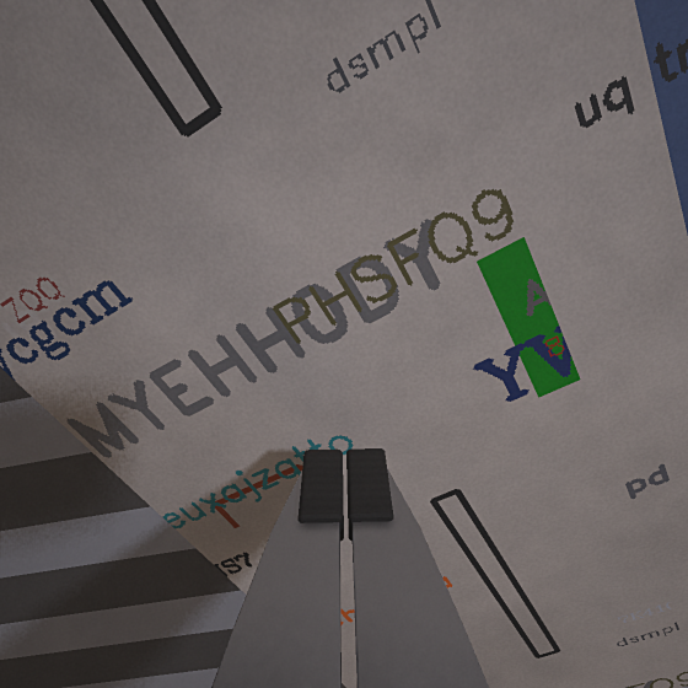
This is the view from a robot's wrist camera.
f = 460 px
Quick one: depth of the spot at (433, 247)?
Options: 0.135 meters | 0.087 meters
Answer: 0.087 meters
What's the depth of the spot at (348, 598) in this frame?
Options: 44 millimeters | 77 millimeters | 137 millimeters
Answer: 137 millimeters
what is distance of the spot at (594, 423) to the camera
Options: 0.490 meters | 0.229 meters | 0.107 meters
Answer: 0.107 meters
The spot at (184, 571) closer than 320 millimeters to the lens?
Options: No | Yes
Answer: Yes
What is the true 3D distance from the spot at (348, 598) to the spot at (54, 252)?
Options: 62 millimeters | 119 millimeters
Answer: 119 millimeters
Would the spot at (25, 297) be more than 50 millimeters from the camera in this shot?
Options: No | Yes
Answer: Yes
